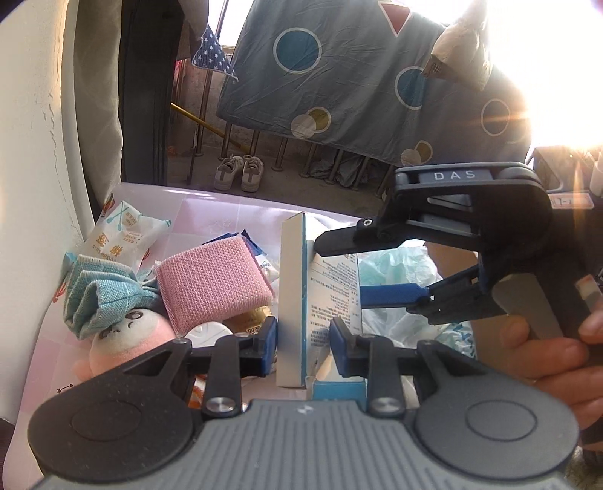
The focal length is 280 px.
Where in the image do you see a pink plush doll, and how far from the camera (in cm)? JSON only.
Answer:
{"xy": [124, 339], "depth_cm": 18.8}

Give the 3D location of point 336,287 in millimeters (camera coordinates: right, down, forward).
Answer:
(19, 18, 166)

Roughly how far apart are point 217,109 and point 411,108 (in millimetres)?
961

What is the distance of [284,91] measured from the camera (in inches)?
44.90

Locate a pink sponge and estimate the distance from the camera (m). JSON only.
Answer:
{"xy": [212, 281], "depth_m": 0.259}

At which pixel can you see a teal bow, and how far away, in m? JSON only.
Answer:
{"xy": [101, 290], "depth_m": 0.169}

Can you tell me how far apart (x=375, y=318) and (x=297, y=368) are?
151 millimetres

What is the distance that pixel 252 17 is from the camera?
0.88 meters

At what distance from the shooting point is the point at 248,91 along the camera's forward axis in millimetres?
1124

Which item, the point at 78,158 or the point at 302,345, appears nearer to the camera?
the point at 302,345

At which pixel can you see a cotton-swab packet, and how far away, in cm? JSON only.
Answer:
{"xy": [120, 234], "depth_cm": 32.3}

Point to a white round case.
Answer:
(209, 333)

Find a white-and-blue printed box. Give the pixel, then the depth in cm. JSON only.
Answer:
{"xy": [297, 294], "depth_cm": 14.7}

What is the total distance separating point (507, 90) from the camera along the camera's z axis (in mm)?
1018

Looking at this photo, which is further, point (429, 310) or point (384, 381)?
point (429, 310)

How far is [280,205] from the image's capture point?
1.644ft

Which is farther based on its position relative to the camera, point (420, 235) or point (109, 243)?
point (109, 243)

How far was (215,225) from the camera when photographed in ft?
1.38

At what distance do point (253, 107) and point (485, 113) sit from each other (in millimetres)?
1219

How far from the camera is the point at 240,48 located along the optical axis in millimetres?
973

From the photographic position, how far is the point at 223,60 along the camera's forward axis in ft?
2.06

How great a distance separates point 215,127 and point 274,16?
2.175 ft

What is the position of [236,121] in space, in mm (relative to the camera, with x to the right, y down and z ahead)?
(-330, -658, 1229)
